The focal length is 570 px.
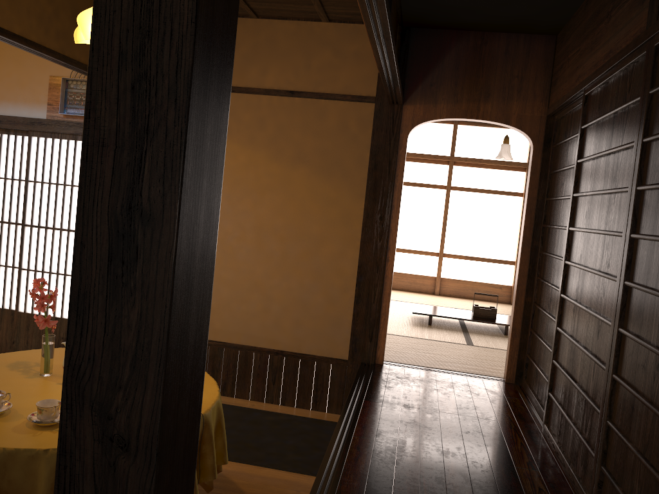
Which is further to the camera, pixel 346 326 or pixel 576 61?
pixel 346 326

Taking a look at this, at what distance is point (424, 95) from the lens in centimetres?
431

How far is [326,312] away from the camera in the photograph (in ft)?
14.7

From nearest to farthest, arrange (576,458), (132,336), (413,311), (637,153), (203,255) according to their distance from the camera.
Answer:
(132,336) → (203,255) → (637,153) → (576,458) → (413,311)

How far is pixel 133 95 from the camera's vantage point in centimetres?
54

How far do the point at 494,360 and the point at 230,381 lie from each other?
2251 mm

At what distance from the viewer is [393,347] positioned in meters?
5.01

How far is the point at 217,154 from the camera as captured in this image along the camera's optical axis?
613mm

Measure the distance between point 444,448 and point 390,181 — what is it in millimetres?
2063

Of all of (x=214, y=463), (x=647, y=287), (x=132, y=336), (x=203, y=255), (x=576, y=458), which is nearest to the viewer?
(x=132, y=336)

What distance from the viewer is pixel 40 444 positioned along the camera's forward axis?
202 centimetres

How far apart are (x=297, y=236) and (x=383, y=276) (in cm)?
75

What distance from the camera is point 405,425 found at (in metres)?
3.23

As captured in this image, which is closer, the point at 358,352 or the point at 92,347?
the point at 92,347

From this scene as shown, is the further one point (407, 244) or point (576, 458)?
point (407, 244)

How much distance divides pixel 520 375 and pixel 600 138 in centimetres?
206

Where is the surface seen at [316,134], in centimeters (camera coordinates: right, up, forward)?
(-10, 75, 445)

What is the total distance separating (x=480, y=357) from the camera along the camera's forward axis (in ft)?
16.4

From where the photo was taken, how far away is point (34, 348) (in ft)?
16.1

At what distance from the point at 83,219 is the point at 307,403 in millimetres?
4207

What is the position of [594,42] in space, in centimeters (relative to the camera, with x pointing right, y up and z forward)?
(146, 103, 314)

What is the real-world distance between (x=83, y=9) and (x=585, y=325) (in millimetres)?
3945

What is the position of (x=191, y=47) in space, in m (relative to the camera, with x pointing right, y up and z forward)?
(-0.13, 0.17, 0.52)
